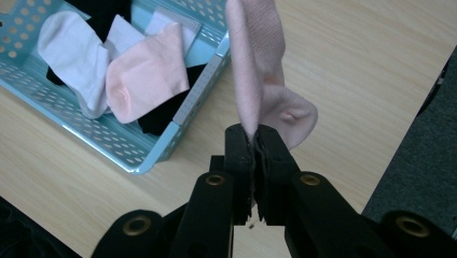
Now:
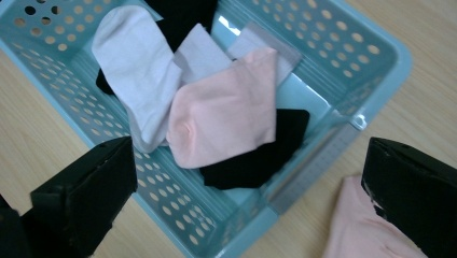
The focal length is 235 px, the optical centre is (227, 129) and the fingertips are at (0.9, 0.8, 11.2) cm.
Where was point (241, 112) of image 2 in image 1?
[156, 71]
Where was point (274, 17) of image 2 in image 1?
out of view
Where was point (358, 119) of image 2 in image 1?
[219, 50]
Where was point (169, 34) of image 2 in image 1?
[97, 28]
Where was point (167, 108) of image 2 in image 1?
[103, 81]
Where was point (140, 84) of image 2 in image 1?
[81, 69]
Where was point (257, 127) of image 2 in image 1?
[171, 80]
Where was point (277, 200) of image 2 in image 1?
[176, 115]
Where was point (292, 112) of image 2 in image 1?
[200, 66]
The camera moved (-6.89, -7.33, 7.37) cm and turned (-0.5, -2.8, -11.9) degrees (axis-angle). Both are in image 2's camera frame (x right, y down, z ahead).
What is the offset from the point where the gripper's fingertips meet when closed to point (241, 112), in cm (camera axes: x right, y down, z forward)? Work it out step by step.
Match in image 1: (156, 71)
Lens distortion: small
Corrected for the turn = (156, 71) rotated by (0.5, 2.8, 11.9) degrees = (182, 57)
Shift in x = 182 − 241 = -59 px
Pixels from centre = 182 − 227 = -45 px
Depth = (focal length × move right − pixels from centre × move ahead) / shift = (235 × (-6.89) − (-45) × 7.37) / (-59) = (-1619.15 − (-331.65)) / (-59) = -1287.5 / (-59) = 21.8 cm
Right of the camera = (x − centre x) × depth / focal length = (241 − 227) × 21.8 / 235 = 1.3 cm
Down from the camera = (y − centre y) × depth / focal length = (112 − 129) × 21.8 / 235 = -1.6 cm
From the fingertips = (right, down, depth) − fingertips = (1.3, -1.6, 21.8) − (0.9, 0.8, 11.2) = (0.4, -2.4, 10.6) cm
Between the fingers? no
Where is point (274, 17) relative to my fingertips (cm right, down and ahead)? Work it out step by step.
Match in image 1: out of view, so can't triangulate
Estimated depth ≈ 24.0 cm
Right of the camera ≈ 4.8 cm
Down from the camera ≈ -11.6 cm
From the fingertips = (right, down, depth) − fingertips = (4.8, -11.6, 24.0) − (0.9, 0.8, 11.2) = (3.9, -12.4, 12.8) cm
Between the fingers? no
